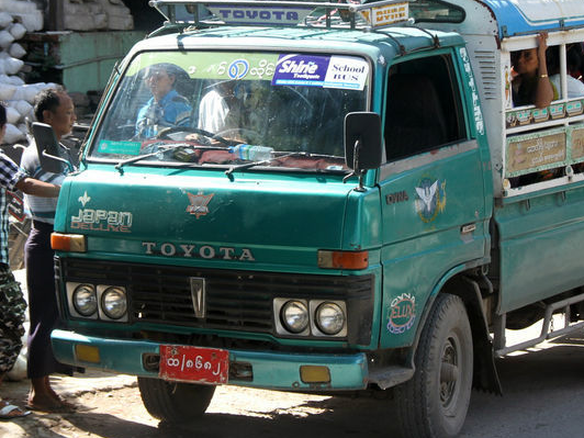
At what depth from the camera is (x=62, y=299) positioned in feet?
20.6

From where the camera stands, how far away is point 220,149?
20.0ft

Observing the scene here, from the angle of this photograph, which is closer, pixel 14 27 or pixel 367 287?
pixel 367 287

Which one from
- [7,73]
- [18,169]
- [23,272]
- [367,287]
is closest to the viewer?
[367,287]

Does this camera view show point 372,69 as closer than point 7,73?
Yes

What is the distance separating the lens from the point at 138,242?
596 centimetres

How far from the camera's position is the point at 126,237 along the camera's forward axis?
5.98 meters

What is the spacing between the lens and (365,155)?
563cm

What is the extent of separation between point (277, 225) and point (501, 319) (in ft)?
6.20

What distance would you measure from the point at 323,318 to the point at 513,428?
1.78 metres

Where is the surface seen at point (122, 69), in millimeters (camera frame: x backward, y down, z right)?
(-6553, -783, -888)

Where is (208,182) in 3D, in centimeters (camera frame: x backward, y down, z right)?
(-588, -17, -40)

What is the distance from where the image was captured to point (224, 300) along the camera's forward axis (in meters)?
5.86

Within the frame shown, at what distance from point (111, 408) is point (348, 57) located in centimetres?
264

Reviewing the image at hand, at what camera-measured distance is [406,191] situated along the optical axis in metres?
6.01

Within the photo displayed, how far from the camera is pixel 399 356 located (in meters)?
6.14

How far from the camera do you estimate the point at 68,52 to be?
579 inches

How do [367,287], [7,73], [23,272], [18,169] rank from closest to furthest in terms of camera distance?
[367,287] → [18,169] → [23,272] → [7,73]

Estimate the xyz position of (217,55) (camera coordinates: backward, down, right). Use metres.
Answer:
(-6.34, -0.83, -0.38)

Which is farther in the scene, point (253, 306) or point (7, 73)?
point (7, 73)

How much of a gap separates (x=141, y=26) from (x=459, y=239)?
10.9 metres

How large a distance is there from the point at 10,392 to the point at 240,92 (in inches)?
99.1

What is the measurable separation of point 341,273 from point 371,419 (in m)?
1.77
